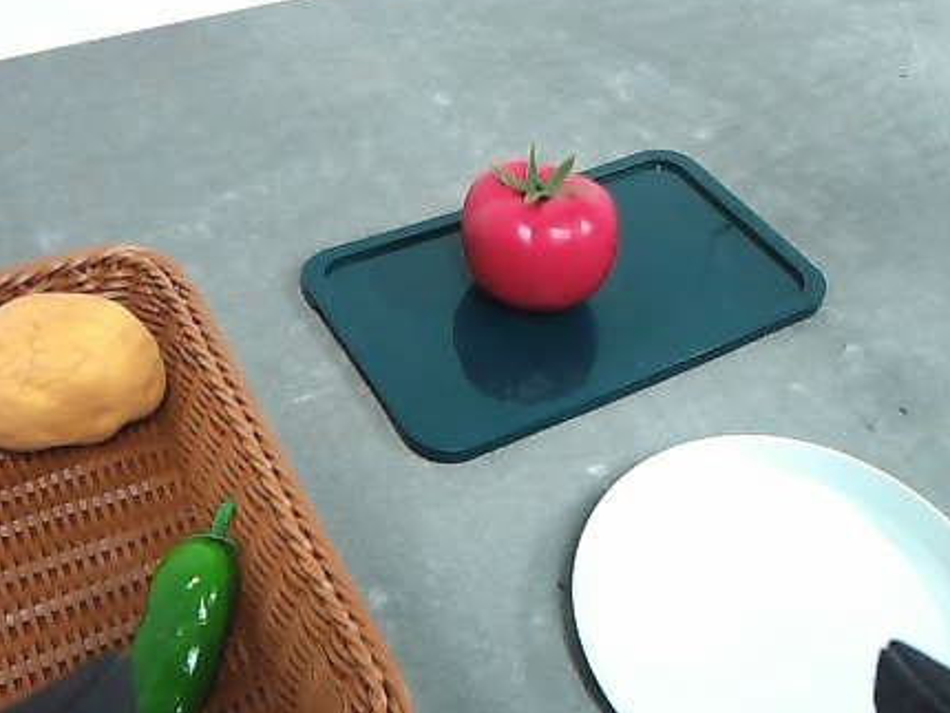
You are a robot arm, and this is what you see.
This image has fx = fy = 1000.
The way the dark rectangular tray @ (465, 371) must go, vertically in the frame, to land at the glossy red tomato @ (540, 239) is up.
In this photo, the way the green pepper must go, left or right, to reach the glossy red tomato @ (540, 239) is right.
Vertical direction in the photo, the glossy red tomato @ (540, 239) to the green pepper: down.
from the camera's view, the dark rectangular tray @ (465, 371) is, relative to the green pepper, on the right.
